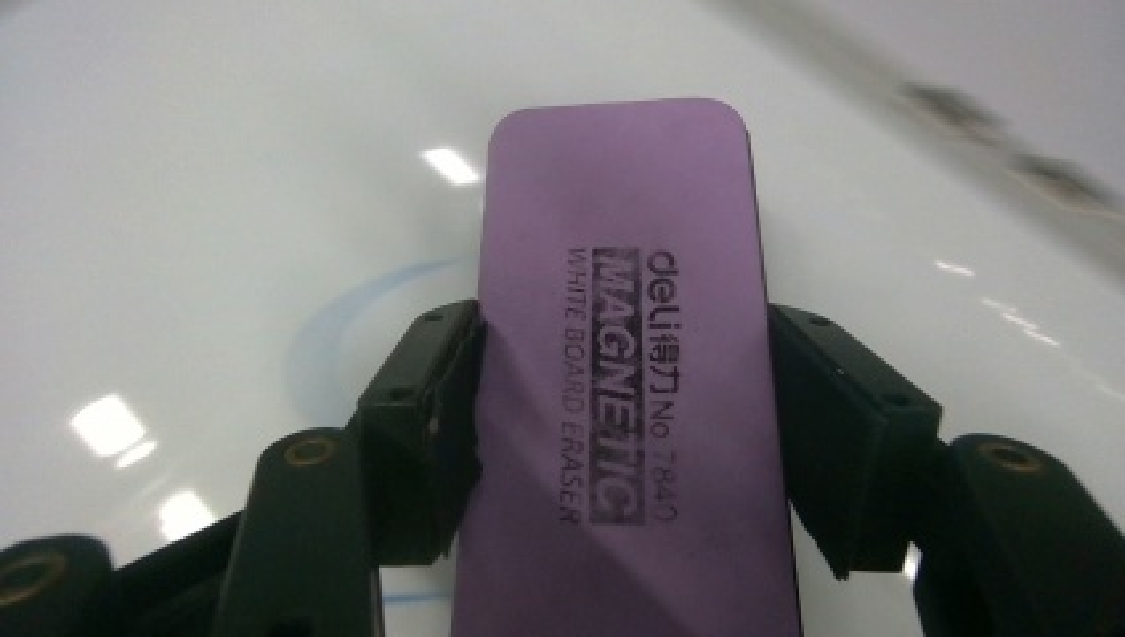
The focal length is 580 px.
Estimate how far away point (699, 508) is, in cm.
7.7
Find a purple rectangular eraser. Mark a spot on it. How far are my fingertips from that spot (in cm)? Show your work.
Where the fingertips would meet: at (607, 351), depth ~ 11.2 cm
Purple rectangular eraser: at (627, 540), depth ~ 7.6 cm
Forward = object depth - fingertip depth = 7.6 - 11.2 = -3.6 cm
Right of the fingertips ~ 0.0 cm
Down from the fingertips ~ 2.3 cm
Straight-line distance = sqrt(forward**2 + right**2 + down**2) = sqrt((-3.6)**2 + 0.0**2 + 2.3**2) = 4.3 cm
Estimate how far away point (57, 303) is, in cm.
12.6
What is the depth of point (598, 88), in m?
0.15
